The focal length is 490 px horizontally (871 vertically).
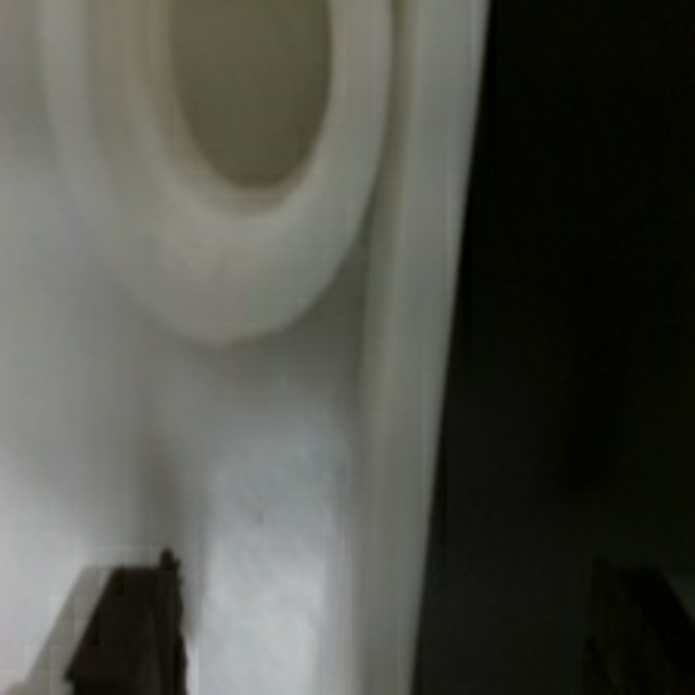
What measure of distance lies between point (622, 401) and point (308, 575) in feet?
0.188

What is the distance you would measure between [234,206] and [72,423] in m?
0.035

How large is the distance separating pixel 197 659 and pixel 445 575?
0.048 m

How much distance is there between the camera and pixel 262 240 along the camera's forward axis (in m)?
0.078

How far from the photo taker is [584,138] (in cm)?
7.2

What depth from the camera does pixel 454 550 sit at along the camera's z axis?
0.083 meters

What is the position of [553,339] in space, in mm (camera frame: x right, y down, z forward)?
(32, 0, 78)

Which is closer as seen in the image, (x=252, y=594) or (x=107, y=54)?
(x=107, y=54)

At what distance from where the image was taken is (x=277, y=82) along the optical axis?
76 millimetres

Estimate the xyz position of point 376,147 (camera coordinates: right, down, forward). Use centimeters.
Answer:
(0.4, -1.7, 7.6)

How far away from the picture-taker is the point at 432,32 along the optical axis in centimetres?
7.1

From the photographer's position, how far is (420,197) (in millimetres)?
71

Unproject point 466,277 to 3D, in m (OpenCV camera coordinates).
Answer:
(0.017, -0.006, 0.075)

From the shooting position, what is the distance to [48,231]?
0.254ft

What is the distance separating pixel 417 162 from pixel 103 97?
47 mm

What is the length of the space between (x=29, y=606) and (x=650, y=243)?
0.365 ft

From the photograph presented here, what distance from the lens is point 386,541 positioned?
0.086 metres

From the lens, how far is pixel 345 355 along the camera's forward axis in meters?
0.086

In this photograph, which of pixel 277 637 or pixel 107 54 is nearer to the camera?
pixel 107 54

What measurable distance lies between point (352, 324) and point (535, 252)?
0.030m
